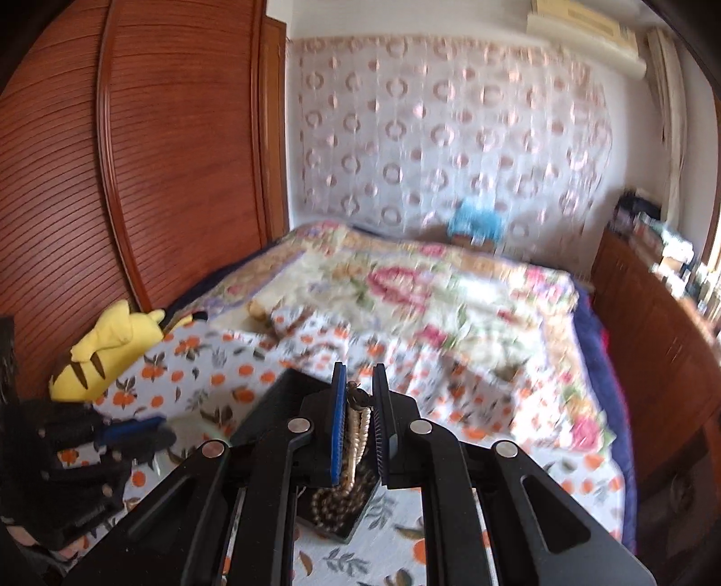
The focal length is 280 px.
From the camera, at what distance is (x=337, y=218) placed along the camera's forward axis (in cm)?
215.4

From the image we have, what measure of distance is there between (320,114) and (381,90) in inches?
19.69

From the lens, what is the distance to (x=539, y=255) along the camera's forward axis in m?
1.64

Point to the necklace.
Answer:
(356, 428)

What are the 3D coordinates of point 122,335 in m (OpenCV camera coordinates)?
(-0.554, 0.074, 0.471)

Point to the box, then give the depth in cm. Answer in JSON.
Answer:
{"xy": [347, 532], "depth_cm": 14.4}

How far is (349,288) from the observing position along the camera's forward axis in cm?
102.0

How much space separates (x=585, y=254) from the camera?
4.856ft

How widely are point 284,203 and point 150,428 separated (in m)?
2.29

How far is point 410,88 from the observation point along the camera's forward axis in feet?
4.61

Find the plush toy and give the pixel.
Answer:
(108,343)

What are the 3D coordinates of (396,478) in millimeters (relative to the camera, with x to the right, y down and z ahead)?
(11, 50, 67)

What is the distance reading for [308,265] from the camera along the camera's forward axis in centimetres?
111.8

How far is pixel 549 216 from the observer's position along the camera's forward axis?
4.871 ft

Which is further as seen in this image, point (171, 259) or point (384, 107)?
point (384, 107)

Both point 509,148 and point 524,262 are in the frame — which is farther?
point 524,262

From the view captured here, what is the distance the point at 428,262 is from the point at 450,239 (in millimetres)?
647

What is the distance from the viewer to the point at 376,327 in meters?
0.83

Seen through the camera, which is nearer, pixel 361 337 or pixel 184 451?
pixel 184 451

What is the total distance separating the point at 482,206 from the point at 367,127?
970 millimetres
